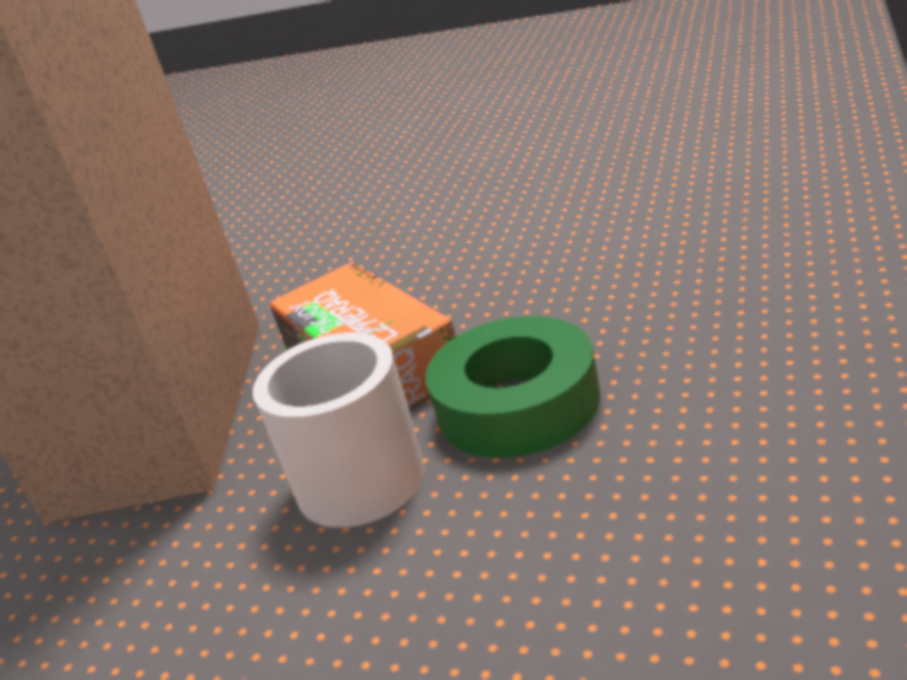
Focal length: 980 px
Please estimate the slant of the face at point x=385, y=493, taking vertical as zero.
1 deg
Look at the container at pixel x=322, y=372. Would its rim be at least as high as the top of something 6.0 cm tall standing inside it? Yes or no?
no
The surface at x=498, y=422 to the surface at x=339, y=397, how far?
5.8 cm
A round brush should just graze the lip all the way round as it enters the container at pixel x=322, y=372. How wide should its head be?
3.6 cm
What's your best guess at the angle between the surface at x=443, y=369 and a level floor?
0 deg
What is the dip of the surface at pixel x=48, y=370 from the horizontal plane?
90 deg
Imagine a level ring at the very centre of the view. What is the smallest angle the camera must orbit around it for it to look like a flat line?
31 deg
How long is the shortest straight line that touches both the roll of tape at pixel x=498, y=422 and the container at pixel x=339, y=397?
1.1 cm
